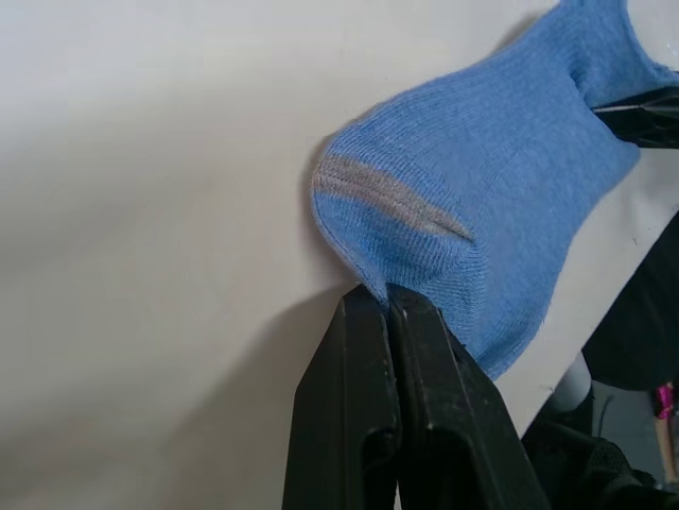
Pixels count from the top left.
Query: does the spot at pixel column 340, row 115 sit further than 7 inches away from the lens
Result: No
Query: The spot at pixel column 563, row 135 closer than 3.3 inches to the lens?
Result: No
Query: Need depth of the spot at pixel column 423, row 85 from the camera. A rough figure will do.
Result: 4 inches
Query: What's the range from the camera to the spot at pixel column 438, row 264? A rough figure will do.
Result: 4 inches
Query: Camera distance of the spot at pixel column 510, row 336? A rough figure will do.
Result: 5 inches
